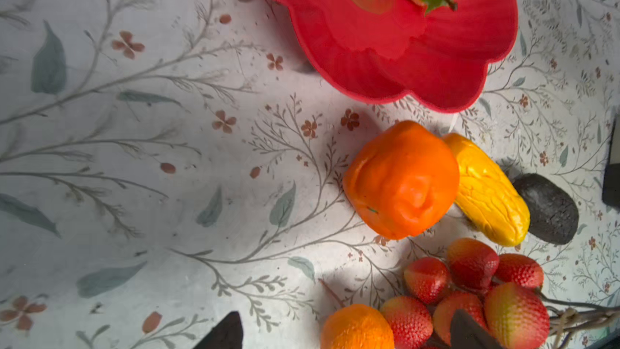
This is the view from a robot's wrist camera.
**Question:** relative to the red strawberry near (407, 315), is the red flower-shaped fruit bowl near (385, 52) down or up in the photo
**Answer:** up

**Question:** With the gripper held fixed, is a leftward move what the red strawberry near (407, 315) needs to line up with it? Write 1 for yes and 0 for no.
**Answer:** 1

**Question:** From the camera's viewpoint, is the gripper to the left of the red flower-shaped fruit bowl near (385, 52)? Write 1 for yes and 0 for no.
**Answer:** 1

